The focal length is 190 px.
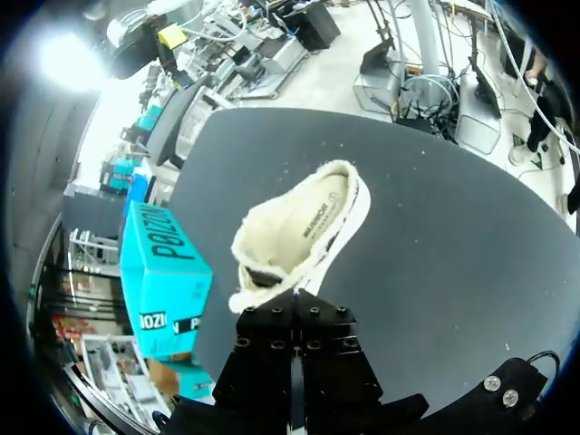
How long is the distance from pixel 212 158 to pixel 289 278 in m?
0.441

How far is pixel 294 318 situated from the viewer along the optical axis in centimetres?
8.2

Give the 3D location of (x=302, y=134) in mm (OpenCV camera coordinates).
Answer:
(12, -159, 320)

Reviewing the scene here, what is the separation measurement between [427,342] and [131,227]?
80.2cm

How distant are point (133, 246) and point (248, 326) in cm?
71.2

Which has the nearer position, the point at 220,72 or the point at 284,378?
the point at 284,378

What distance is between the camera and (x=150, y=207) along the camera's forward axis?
49.2cm

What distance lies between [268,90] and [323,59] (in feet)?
2.118

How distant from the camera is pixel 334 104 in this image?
117.8 centimetres

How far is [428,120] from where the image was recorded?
715 millimetres

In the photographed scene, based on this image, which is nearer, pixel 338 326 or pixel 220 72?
pixel 338 326

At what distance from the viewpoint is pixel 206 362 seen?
1.167 feet

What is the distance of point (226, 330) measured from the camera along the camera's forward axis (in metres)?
0.333

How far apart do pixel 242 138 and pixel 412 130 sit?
0.365 m

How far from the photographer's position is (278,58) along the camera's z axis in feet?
4.227

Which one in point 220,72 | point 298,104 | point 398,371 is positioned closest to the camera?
point 398,371

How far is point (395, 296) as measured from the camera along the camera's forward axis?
0.646ft

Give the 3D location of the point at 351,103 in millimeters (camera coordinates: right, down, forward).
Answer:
(386, -830, 1111)

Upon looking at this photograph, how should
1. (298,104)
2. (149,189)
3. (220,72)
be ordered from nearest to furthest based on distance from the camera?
(149,189)
(298,104)
(220,72)

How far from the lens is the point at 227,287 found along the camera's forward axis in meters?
0.346

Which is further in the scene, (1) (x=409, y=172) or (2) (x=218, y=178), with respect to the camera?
(2) (x=218, y=178)

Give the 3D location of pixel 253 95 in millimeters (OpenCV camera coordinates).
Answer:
(-437, -1312, 1629)

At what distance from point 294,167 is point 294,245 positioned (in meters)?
0.139
